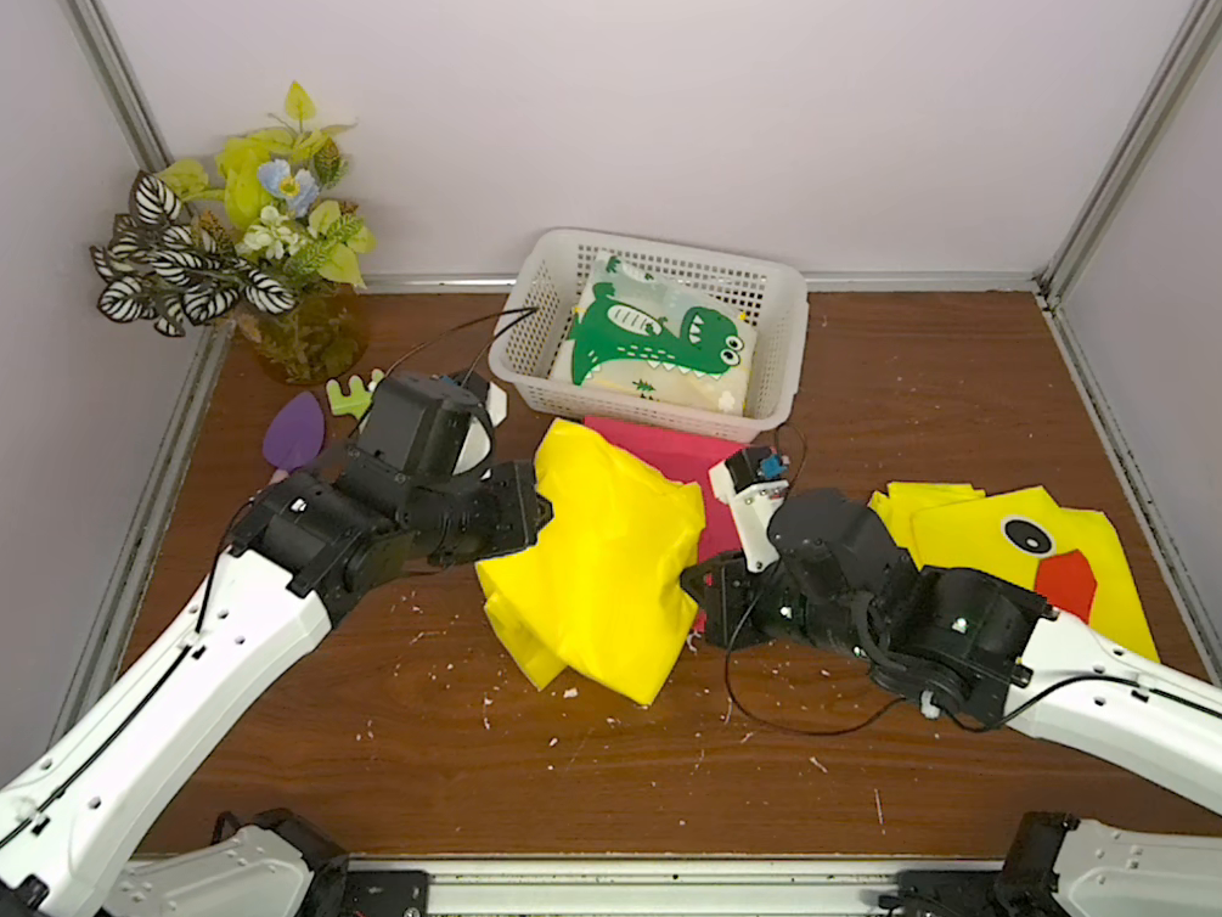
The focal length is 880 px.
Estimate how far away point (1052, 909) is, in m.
0.628
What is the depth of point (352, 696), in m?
0.873
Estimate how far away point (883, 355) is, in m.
1.157
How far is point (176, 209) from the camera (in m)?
0.954
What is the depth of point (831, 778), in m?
0.823
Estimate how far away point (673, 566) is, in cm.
73.6
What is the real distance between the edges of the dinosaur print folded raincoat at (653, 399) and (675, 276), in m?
0.180
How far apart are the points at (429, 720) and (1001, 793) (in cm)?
54.8
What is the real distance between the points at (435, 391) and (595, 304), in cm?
52.0
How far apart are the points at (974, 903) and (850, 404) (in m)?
0.537
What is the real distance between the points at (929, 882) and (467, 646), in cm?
46.9
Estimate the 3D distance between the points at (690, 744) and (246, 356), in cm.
71.7
